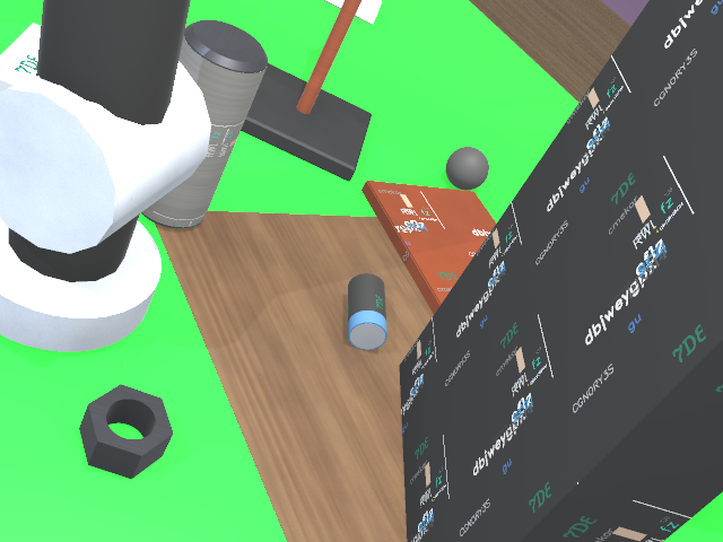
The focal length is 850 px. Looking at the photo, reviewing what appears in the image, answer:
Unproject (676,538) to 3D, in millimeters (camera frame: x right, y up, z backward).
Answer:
(210, -178, -564)

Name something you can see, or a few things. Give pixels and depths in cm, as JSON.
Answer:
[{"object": "ball", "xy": [467, 168], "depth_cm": 76.4}, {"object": "battery", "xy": [366, 312], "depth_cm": 55.8}, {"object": "nut", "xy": [130, 413], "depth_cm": 44.0}]

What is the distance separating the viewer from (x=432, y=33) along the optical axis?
3.472ft

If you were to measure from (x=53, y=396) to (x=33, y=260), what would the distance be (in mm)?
72

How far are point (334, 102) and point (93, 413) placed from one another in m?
0.440

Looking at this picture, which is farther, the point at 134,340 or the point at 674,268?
the point at 134,340

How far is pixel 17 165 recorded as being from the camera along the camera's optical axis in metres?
0.399

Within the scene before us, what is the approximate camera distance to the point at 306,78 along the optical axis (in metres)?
0.822

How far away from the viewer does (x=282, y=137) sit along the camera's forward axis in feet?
2.291

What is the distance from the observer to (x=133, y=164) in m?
0.397

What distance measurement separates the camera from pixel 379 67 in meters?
0.915

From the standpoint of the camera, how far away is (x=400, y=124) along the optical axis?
2.742ft

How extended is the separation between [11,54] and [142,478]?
13.16 inches

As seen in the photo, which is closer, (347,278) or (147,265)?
(147,265)

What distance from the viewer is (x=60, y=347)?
1.487ft

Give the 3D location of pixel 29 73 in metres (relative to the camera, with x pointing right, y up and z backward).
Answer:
(-0.229, 0.136, -0.586)

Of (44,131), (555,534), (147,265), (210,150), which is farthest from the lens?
(210,150)

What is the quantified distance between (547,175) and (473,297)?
8.4cm
